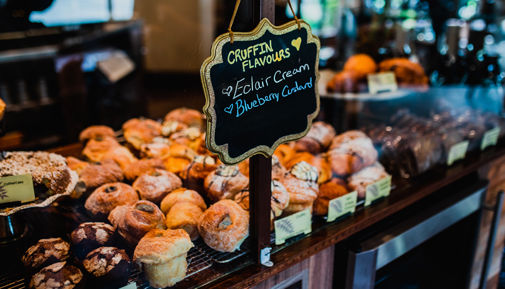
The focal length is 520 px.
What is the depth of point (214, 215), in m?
0.860
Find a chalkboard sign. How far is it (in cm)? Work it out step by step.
Pixel: (260, 90)
Edge pixels: (221, 161), (300, 21)
Apparent span = sqrt((300 - 221)^2 + (161 - 21)^2) = 161 px
True span: about 24.0 cm
Distance = focal length * true span / apparent span = 520 * 24.0 / 161 = 77.5 cm
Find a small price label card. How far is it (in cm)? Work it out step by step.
Pixel: (293, 226)
Edge pixels: (275, 235), (312, 215)
Apparent span = sqrt((312 - 275)^2 + (235 - 215)^2) = 42 px
True span: about 7.2 cm
Distance = focal length * true span / apparent span = 520 * 7.2 / 42 = 89.1 cm
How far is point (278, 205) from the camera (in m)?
0.907
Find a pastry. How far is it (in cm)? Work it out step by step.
Pixel: (136, 220)
Edge pixels: (112, 224), (164, 215)
Apparent span = sqrt((164 - 112)^2 + (224 - 215)^2) = 53 px
True span: about 8.4 cm
Distance = focal length * true span / apparent span = 520 * 8.4 / 53 = 82.4 cm
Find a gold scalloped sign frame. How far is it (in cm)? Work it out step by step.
Pixel: (211, 93)
Edge pixels: (221, 160), (276, 27)
Apparent span = sqrt((276 - 221)^2 + (160 - 27)^2) = 144 px
True span: about 20.6 cm
Distance = focal length * true span / apparent span = 520 * 20.6 / 144 = 74.4 cm
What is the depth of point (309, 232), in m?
0.946
